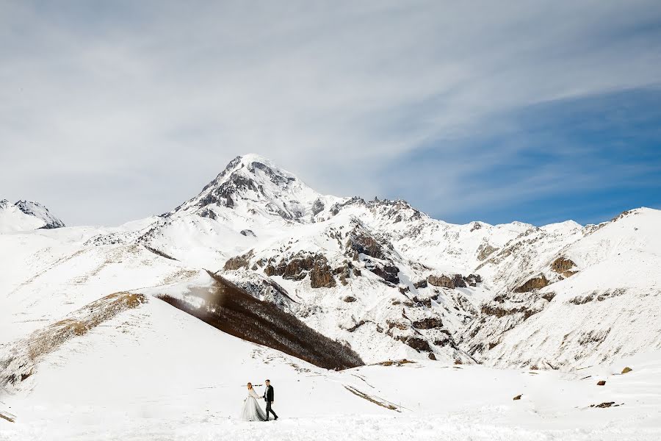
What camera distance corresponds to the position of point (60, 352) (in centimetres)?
5384

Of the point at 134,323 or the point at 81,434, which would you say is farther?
the point at 134,323

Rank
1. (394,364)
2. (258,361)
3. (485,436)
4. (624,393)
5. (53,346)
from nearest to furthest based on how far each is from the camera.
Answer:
(485,436) < (624,393) < (53,346) < (258,361) < (394,364)

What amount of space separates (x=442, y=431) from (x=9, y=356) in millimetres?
54697

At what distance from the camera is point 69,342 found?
2227 inches

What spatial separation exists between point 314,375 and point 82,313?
3751cm

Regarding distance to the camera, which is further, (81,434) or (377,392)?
(377,392)

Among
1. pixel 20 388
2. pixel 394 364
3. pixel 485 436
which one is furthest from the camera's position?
pixel 394 364

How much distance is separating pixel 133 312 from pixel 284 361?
24.9 meters

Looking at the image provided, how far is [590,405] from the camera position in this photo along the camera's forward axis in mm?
25641

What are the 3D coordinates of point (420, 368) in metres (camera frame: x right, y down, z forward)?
(12.63, 20.78, 65.69)

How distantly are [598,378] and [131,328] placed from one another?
189 feet

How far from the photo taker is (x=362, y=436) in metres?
21.7

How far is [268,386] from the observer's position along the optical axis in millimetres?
28875

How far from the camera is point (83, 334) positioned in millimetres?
59812

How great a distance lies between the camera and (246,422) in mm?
26875

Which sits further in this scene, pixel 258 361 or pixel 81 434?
pixel 258 361

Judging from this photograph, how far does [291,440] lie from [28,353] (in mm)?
46638

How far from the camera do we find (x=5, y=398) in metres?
42.6

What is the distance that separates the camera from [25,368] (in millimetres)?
49562

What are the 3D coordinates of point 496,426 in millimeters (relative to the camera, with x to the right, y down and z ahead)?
(7605, 9459, 21484)

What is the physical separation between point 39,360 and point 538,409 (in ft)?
164

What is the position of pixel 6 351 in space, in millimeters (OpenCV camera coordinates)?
(-39477, 15997, 57094)
